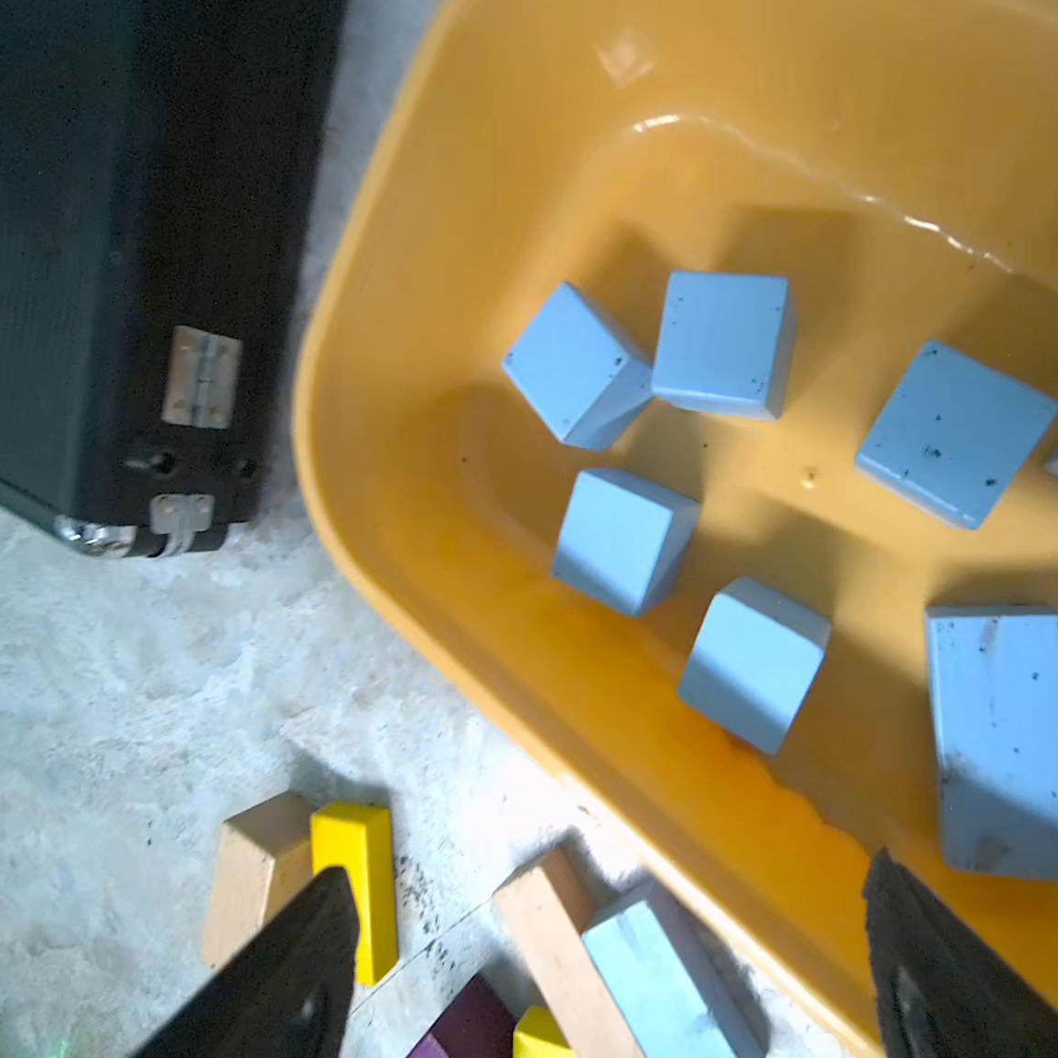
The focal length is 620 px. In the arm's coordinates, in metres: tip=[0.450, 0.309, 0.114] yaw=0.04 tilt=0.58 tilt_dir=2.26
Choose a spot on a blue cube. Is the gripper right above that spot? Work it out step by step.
Blue cube: at (725, 348)
Where the gripper would land: (702, 753)
Gap right in the image ≈ 0.007 m
Gap up in the image ≈ 0.096 m
Image right, in the arm's axes = (cos(yaw), sin(yaw)) = (cos(0.04), sin(0.04)) = (0.999, 0.040)
Image up, in the arm's axes = (-sin(yaw), cos(yaw)) = (-0.040, 0.999)
Move = gap right × image right + gap up × image up = 0.007 × (0.999, 0.040) + 0.096 × (-0.040, 0.999) = (0.003, 0.096) m
New position = tip + move = (0.450, 0.309) + (0.003, 0.096) = (0.453, 0.405) m
Distance to move = √(0.003² + 0.096²) = 0.096 m
Lined up (within 0.02 m)? 0.096 ≥ 0.02, so no
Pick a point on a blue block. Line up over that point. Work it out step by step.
Blue block: at (959, 428)
Where the gripper would land: (702, 753)
Gap right in the image ≈ 0.057 m
Gap up in the image ≈ 0.075 m
Image right, in the arm's axes = (cos(yaw), sin(yaw)) = (cos(0.04), sin(0.04)) = (0.999, 0.040)
Image up, in the arm's axes = (-sin(yaw), cos(yaw)) = (-0.040, 0.999)
Move = gap right × image right + gap up × image up = 0.057 × (0.999, 0.040) + 0.075 × (-0.040, 0.999) = (0.054, 0.077) m
New position = tip + move = (0.450, 0.309) + (0.054, 0.077) = (0.504, 0.386) m
Distance to move = √(0.054² + 0.077²) = 0.094 m
Lined up already (within 0.02 m)? 0.094 ≥ 0.02, so no
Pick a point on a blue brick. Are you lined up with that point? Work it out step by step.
Blue brick: at (1002, 674)
Where the gripper would land: (702, 753)
Gap right in the image ≈ 0.069 m
Gap up in the image ≈ 0.022 m
Image right, in the arm's axes = (cos(yaw), sin(yaw)) = (cos(0.04), sin(0.04)) = (0.999, 0.040)
Image up, in the arm's axes = (-sin(yaw), cos(yaw)) = (-0.040, 0.999)
Move = gap right × image right + gap up × image up = 0.069 × (0.999, 0.040) + 0.022 × (-0.040, 0.999) = (0.068, 0.025) m
New position = tip + move = (0.450, 0.309) + (0.068, 0.025) = (0.518, 0.334) m
Distance to move = √(0.068² + 0.025²) = 0.072 m
Lined up (within 0.02 m)? 0.072 ≥ 0.02, so no
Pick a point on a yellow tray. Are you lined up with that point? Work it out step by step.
Yellow tray: at (1015, 178)
Where the gripper would land: (702, 753)
Gap right in the image ≈ 0.069 m
Gap up in the image ≈ 0.126 m
Image right, in the arm's axes = (cos(yaw), sin(yaw)) = (cos(0.04), sin(0.04)) = (0.999, 0.040)
Image up, in the arm's axes = (-sin(yaw), cos(yaw)) = (-0.040, 0.999)
Move = gap right × image right + gap up × image up = 0.069 × (0.999, 0.040) + 0.126 × (-0.040, 0.999) = (0.064, 0.129) m
New position = tip + move = (0.450, 0.309) + (0.064, 0.129) = (0.514, 0.438) m
Distance to move = √(0.064² + 0.129²) = 0.144 m
Lined up (within 0.02 m)? 0.144 ≥ 0.02, so no
